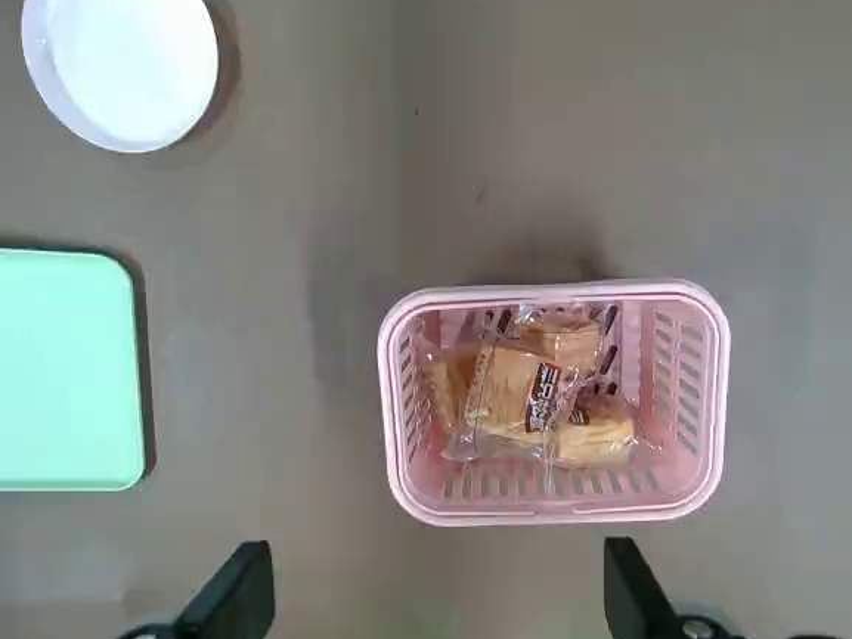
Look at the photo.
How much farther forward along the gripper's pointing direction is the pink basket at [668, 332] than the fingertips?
14.8 in forward.
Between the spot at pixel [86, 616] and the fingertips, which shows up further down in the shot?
The spot at pixel [86, 616] is further down in the shot.
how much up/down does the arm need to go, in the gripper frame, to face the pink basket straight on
Go 0.8 in up.
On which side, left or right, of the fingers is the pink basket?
I'd say right.
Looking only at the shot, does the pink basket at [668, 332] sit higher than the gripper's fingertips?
Yes.
